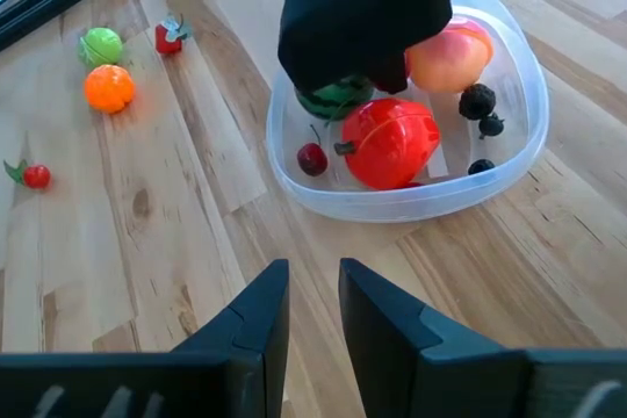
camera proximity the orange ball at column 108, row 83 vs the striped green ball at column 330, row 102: striped green ball
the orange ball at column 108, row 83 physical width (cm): 5
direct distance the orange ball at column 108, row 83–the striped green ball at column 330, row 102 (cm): 27
